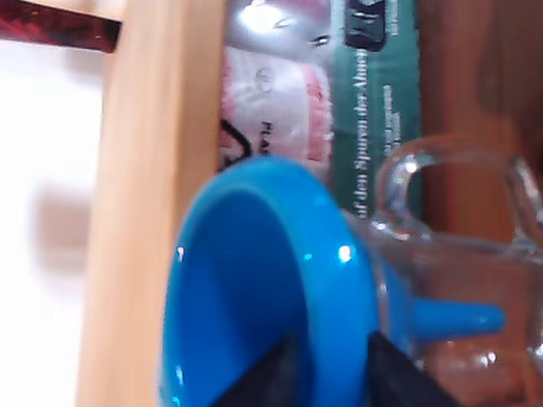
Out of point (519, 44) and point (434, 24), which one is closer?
point (519, 44)

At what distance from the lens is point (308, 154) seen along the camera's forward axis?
30.0 cm

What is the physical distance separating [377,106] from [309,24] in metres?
0.054

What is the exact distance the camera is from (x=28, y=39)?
0.422m

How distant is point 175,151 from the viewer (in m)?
0.242

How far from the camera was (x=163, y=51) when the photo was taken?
0.923 ft

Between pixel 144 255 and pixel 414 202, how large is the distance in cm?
13.4

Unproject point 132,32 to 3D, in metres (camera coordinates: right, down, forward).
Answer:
(-0.080, -0.099, 0.377)

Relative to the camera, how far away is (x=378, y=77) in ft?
1.046

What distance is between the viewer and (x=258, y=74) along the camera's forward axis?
0.298m

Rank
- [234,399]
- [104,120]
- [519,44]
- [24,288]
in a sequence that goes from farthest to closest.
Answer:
[24,288] → [104,120] → [519,44] → [234,399]

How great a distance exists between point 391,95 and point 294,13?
0.210 ft

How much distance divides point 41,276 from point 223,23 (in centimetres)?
41.7

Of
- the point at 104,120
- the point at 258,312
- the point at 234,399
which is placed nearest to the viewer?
the point at 234,399

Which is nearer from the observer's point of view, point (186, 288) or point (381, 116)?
point (186, 288)

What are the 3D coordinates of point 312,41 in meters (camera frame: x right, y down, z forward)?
(0.021, -0.081, 0.319)

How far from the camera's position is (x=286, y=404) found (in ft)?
0.356

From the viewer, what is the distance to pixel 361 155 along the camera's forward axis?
30.7 cm

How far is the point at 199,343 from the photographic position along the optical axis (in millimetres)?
160

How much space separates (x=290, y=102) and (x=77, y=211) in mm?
384

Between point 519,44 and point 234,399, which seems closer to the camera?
point 234,399

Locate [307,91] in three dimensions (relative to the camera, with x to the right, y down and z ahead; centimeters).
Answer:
(1.7, -5.4, 30.5)
